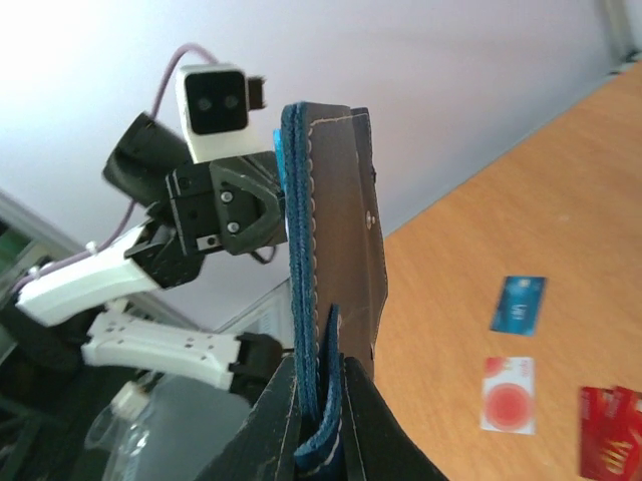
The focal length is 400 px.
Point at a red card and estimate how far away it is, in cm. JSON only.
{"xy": [612, 446], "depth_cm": 35.4}
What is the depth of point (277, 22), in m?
0.607
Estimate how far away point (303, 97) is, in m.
0.675
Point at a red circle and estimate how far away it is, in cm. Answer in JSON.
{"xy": [507, 395], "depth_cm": 43.8}
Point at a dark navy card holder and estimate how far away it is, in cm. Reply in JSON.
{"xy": [336, 199], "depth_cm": 10.1}
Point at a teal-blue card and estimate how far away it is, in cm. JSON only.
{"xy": [519, 303], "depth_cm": 50.0}
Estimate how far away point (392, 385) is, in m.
0.543
